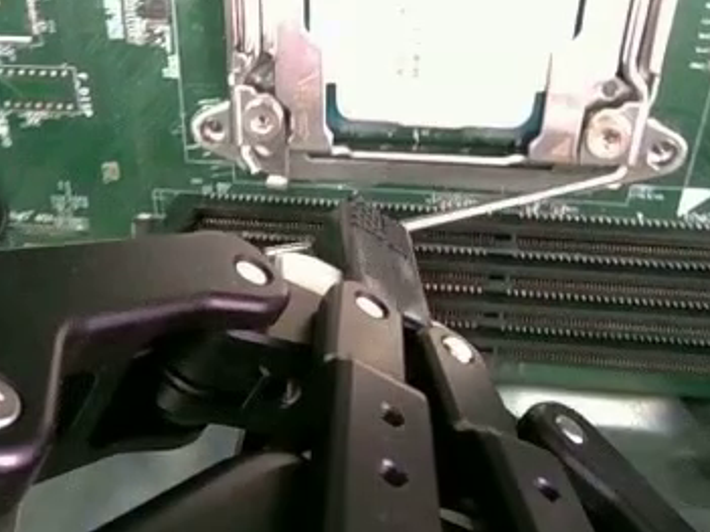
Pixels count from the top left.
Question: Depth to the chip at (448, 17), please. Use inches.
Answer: 6.0 in.

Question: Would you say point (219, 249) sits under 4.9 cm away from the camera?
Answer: No.

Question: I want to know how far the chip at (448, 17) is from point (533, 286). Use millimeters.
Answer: 65 mm.

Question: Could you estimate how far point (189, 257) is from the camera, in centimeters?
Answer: 11.0 cm.

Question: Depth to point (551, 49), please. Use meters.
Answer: 0.155 m.

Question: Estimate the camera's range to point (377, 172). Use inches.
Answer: 6.9 in.

